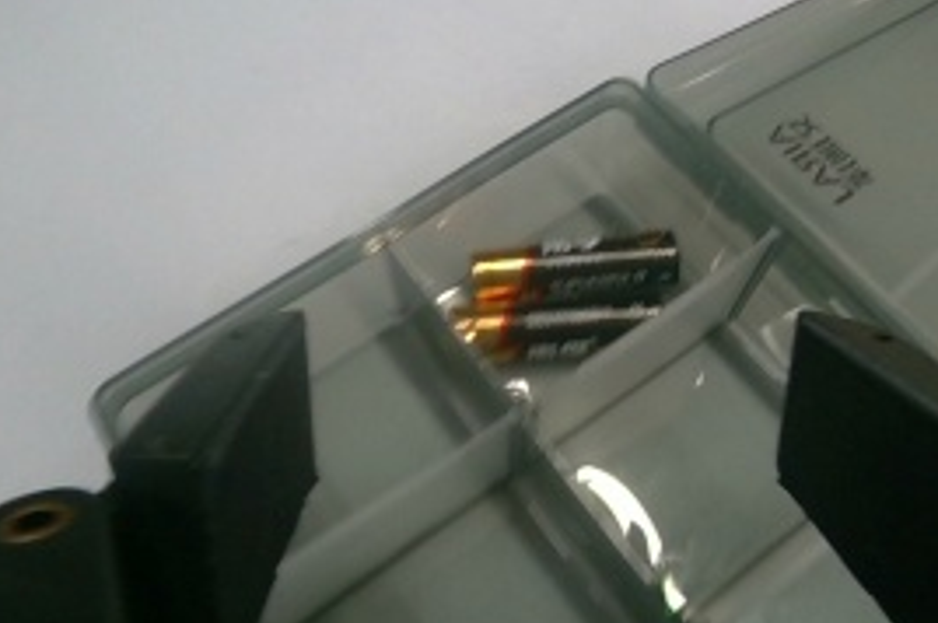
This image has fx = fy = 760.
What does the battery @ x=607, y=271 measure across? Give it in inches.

Roughly 0.6 in.

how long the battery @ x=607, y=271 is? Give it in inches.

Roughly 1.9 in.

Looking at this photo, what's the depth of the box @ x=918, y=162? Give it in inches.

Roughly 7.9 in.

